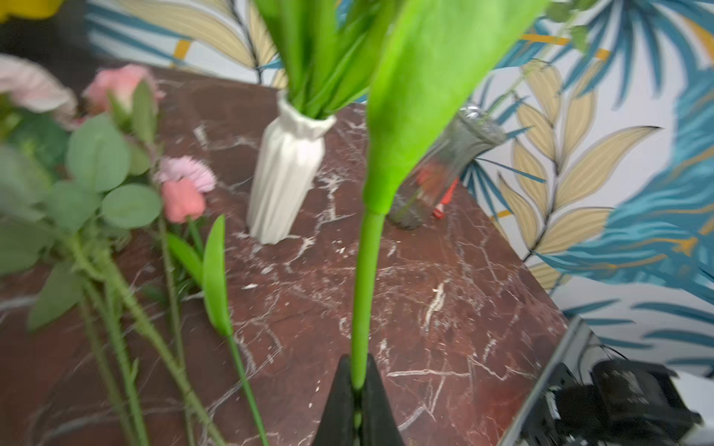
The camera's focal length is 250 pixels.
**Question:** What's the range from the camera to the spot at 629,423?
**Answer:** Close to 304 mm.

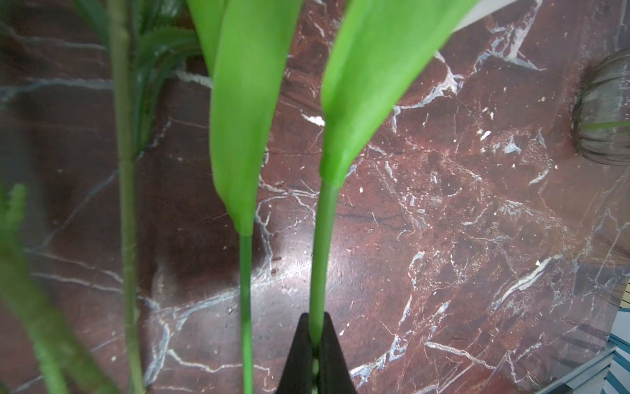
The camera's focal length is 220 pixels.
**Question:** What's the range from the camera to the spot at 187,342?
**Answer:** Close to 113 mm.

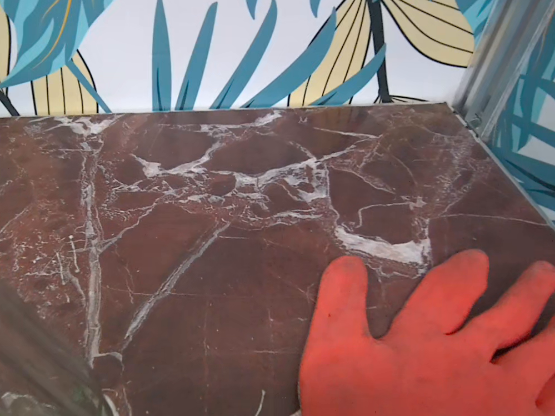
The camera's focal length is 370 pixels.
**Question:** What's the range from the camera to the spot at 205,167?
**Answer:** Close to 340 mm.

